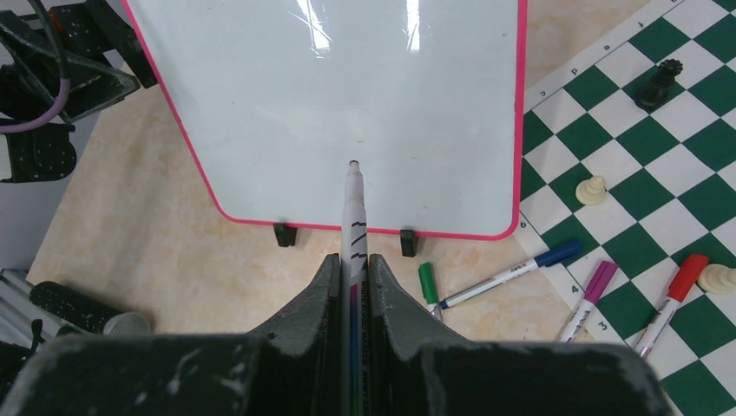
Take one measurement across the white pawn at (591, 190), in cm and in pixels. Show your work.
Physical size ≈ 2.8 cm
Edges: (575, 193), (605, 188)
Apparent size = √((605 − 575)² + (193 − 188)²) = 30 px
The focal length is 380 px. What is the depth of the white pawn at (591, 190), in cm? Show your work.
Depth = focal length × physical size / apparent size = 380 × 2.8 / 30 = 35.5 cm
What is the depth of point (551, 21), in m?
0.406
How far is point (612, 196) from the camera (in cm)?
34.6
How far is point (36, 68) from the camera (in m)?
0.343
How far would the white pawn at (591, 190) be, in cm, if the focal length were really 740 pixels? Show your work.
Depth = focal length × physical size / apparent size = 740 × 2.8 / 30 = 69.1 cm
